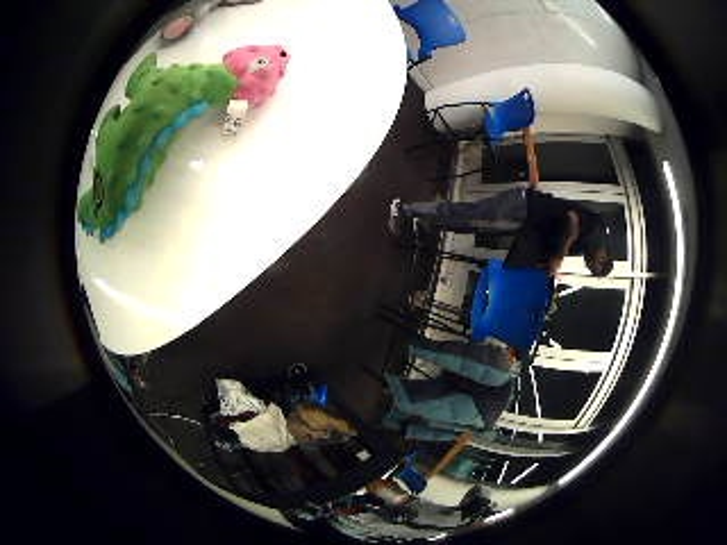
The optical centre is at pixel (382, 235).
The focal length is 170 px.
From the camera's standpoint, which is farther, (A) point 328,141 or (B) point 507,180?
(B) point 507,180

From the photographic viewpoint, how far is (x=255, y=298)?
693 mm

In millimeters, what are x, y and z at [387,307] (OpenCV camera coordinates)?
(23, 614, 1288)

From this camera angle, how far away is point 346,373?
1.127m

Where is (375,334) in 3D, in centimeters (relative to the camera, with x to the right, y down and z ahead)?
(-7.6, 92.5, 136.1)

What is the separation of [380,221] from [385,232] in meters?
0.107

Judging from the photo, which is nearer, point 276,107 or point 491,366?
point 276,107

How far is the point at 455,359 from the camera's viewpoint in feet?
2.378

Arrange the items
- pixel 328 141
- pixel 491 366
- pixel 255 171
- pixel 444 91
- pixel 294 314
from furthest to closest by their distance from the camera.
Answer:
pixel 444 91 → pixel 294 314 → pixel 491 366 → pixel 328 141 → pixel 255 171

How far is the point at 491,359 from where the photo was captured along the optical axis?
2.126 feet

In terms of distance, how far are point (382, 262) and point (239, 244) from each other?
1285 millimetres

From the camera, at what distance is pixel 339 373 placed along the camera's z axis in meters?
1.079

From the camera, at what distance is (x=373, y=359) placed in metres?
1.360

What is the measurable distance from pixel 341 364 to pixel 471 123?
2.617 metres

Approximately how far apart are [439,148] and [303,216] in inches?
93.63

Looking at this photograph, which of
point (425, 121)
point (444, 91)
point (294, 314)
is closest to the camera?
point (294, 314)

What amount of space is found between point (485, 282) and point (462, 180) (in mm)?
1927

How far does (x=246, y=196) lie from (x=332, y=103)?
0.162 m

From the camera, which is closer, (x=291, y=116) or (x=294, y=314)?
(x=291, y=116)

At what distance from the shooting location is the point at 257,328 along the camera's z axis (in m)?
0.685

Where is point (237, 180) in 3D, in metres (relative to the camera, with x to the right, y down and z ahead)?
(-0.140, -0.048, 0.123)

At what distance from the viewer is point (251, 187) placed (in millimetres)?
134

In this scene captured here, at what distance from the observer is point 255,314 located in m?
0.685
